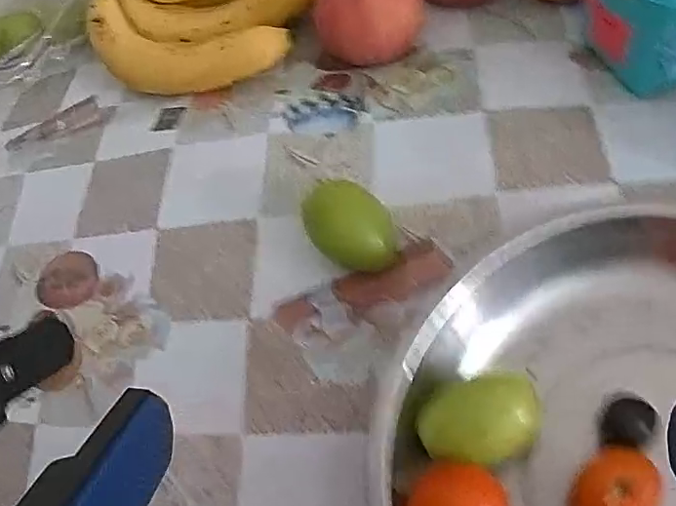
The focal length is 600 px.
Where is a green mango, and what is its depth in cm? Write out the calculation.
Pixel: (486, 418)
Opposite edges: (419, 437), (539, 404)
Size in the image = √((539 − 419)² + (437 − 404)²) = 124 px
True size ≈ 5.1 cm
Depth = focal length × true size / size in the image = 600 × 5.1 / 124 = 24.7 cm
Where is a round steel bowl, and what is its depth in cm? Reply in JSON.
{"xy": [654, 304], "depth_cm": 27.8}
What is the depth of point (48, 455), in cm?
27.0
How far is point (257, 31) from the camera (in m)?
0.382
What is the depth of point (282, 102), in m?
0.383
